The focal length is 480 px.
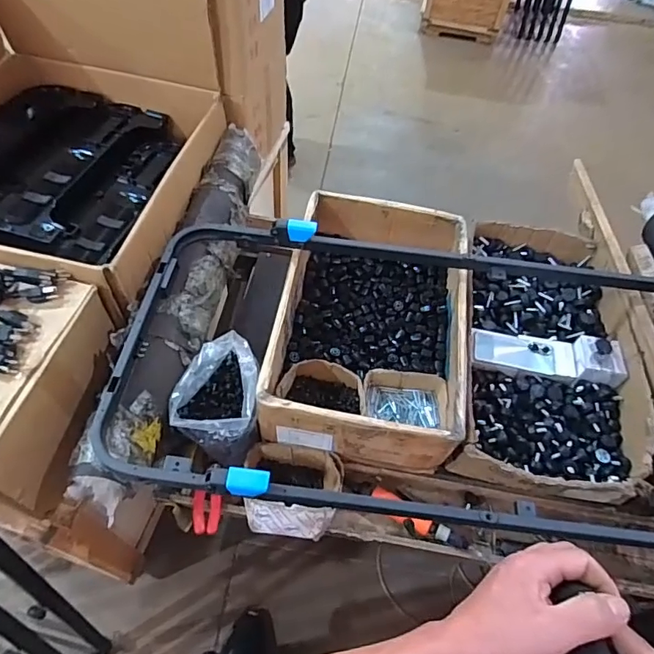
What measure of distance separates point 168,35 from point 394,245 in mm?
672

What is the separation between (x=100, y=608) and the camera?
1306 millimetres

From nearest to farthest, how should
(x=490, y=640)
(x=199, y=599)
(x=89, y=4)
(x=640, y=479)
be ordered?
(x=490, y=640), (x=640, y=479), (x=89, y=4), (x=199, y=599)

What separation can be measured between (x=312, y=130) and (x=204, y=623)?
89.89 inches

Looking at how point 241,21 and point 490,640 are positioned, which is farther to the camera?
point 241,21

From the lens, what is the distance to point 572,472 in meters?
0.847

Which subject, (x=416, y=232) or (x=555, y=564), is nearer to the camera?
(x=555, y=564)

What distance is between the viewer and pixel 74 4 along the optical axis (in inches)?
40.73

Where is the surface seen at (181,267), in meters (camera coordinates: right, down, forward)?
(-0.274, -0.113, 0.908)

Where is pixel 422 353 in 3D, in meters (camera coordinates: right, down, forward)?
(0.198, 0.054, 0.999)

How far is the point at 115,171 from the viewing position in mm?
1099

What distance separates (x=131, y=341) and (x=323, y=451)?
388 mm

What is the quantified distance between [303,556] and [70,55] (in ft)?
4.911

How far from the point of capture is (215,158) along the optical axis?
1.101m

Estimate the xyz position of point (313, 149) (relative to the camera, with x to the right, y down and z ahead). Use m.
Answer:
(-0.072, -0.940, 2.548)

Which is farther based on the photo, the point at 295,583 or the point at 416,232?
the point at 295,583

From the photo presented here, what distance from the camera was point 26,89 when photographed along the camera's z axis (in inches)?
45.47

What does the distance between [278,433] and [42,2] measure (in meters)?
1.056

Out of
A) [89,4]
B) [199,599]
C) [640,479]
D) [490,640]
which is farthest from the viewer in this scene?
[199,599]

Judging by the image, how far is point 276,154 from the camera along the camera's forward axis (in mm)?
1507

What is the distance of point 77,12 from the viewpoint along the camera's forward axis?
1052 mm

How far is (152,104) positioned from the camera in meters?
1.199

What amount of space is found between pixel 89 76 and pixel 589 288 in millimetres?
1285
